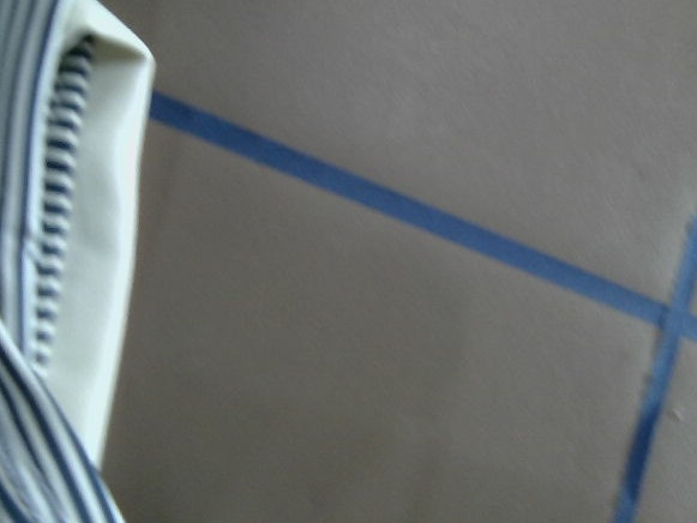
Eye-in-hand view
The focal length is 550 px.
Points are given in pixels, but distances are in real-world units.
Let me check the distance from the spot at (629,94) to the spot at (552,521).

Approximately 18.2 centimeters.

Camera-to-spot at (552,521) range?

Approximately 22.5 centimeters.

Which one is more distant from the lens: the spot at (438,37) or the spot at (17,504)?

The spot at (438,37).

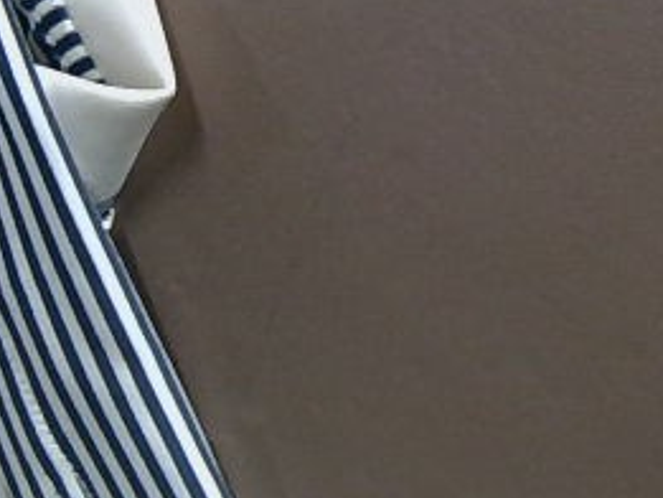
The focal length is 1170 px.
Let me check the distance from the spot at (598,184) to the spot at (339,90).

Approximately 6.4 centimeters.

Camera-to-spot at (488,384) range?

Approximately 26.3 centimeters.

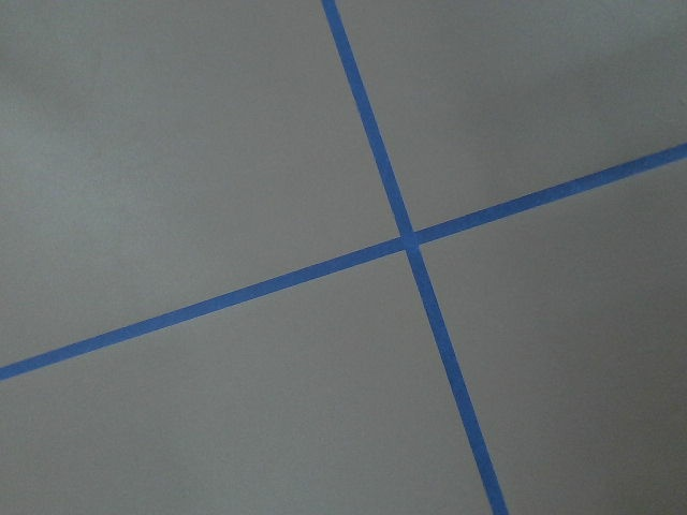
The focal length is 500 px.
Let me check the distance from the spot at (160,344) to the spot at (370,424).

Approximately 16.8 centimeters.

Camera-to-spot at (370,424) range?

Approximately 35.1 centimeters.

